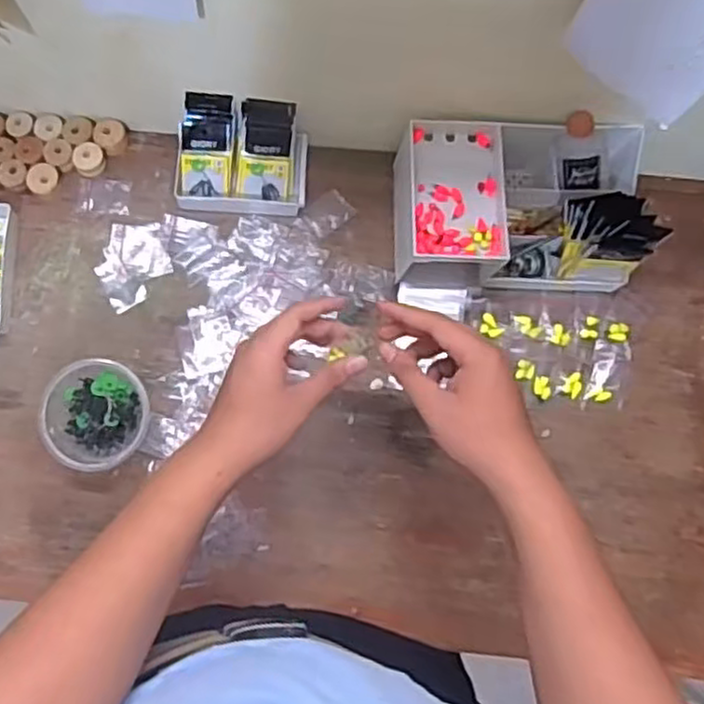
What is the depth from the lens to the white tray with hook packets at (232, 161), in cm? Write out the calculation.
Edge pixels: (177, 154), (306, 154)
Actual span across the view ≈ 13.7 cm
Span in the image = 306 − 177 = 129 px
Focal length ≈ 710 px
Depth = focal length × actual span ÷ span in the image = 710 × 13.7 ÷ 129 = 75.4 cm
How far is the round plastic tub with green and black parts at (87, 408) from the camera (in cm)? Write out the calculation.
Edge pixels: (94, 358), (94, 473)
Actual span across the view ≈ 11.2 cm
Span in the image = 473 − 358 = 115 px
Depth = focal length × actual span ÷ span in the image = 710 × 11.2 ÷ 115 = 69.1 cm
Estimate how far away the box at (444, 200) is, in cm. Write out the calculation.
Edge pixels: (450, 120), (450, 264)
Actual span across the view ≈ 14.7 cm
Span in the image = 264 − 120 = 144 px
Depth = focal length × actual span ÷ span in the image = 710 × 14.7 ÷ 144 = 72.5 cm
